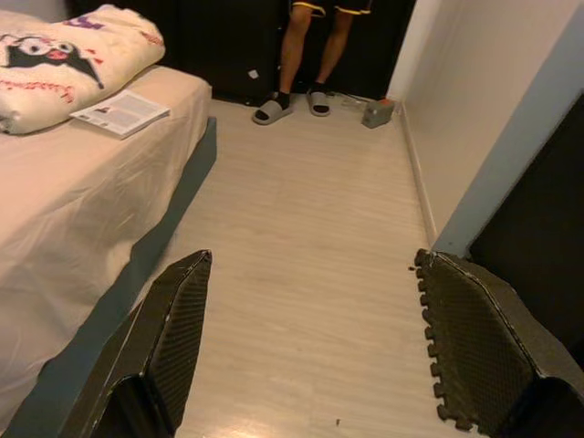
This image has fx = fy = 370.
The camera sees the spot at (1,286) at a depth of 0.55 metres.
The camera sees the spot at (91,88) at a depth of 0.93 metres.
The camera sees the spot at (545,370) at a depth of 0.06 metres.
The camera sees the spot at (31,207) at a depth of 0.63 metres.
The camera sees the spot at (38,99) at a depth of 0.80 metres.
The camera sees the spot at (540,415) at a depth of 0.07 metres.
